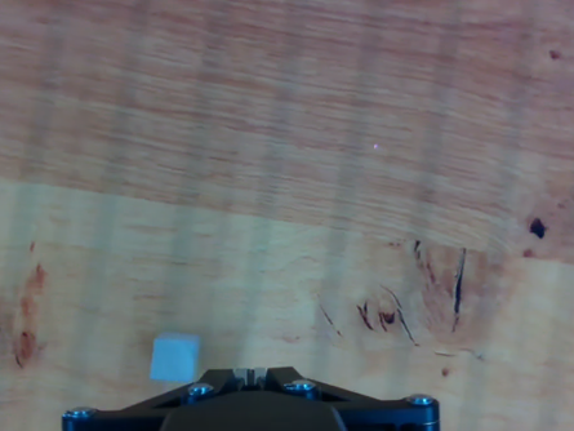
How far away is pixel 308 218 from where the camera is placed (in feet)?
0.98

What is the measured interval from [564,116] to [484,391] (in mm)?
148

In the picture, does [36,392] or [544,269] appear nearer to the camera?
[36,392]

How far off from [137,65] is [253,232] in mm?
105

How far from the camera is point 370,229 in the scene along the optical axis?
0.30m

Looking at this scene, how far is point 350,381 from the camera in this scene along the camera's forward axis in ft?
0.97

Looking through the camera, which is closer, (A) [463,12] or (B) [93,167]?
(B) [93,167]

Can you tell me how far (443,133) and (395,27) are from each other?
0.198 feet

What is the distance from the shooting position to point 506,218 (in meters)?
0.31

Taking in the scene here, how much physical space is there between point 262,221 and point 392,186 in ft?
0.23

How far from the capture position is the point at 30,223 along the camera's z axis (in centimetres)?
28.8

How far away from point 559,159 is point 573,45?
0.06 meters

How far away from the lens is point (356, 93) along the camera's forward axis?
306mm

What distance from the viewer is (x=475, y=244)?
306mm

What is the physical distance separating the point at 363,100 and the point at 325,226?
6.8 centimetres

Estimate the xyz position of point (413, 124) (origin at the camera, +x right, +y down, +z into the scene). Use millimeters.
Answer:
(65, -47, 307)

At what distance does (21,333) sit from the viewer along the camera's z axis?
0.934ft

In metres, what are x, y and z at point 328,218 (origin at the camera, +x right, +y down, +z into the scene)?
(0.021, 0.002, 0.301)

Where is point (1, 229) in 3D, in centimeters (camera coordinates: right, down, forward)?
(-14.3, 0.7, 28.7)

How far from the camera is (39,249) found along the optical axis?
0.29m
